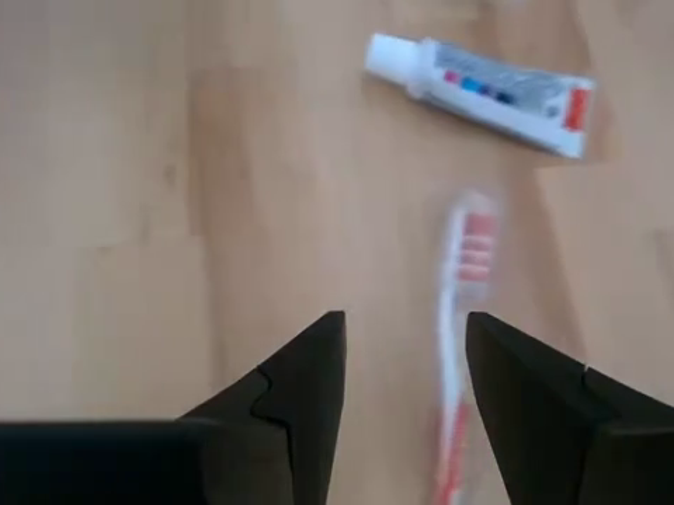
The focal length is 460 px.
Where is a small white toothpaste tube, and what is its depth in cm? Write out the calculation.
Pixel: (530, 103)
Opposite edges: (366, 64), (585, 119)
Size in the image = sqrt((585 - 366)^2 + (119 - 64)^2) = 226 px
True size: about 10.0 cm
Distance = focal length * true size / size in the image = 460 * 10.0 / 226 = 20.4 cm
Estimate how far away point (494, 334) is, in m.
0.090
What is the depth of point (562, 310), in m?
0.179
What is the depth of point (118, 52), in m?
0.186
